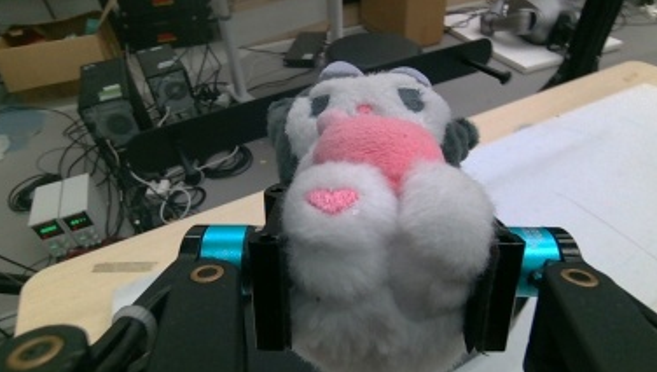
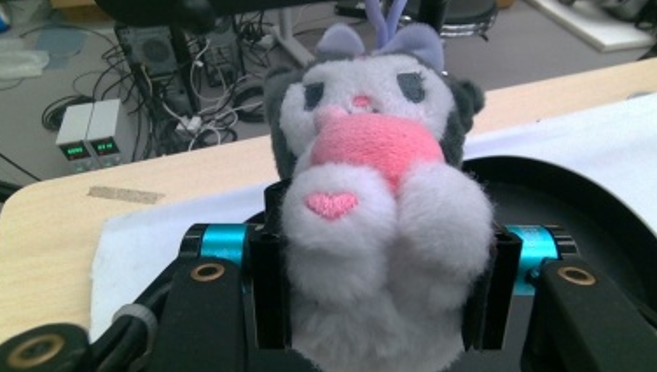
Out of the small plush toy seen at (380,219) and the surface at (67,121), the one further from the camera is the surface at (67,121).
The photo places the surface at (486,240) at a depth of 0.07 metres.
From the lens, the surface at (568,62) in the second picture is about 1.75 metres away.
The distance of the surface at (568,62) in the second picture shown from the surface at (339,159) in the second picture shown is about 2.09 metres.
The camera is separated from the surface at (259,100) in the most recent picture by 1.50 metres.
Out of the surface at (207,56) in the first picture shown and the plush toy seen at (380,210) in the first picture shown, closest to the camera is the plush toy seen at (380,210) in the first picture shown.
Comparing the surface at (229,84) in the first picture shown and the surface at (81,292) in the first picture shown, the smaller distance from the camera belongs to the surface at (81,292) in the first picture shown.
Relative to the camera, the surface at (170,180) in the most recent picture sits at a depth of 0.34 metres.
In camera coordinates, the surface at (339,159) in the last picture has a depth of 0.08 metres.
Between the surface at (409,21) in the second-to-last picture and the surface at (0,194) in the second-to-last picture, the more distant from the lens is the surface at (409,21) in the second-to-last picture.
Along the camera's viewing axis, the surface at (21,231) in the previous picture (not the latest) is 1.38 metres out.
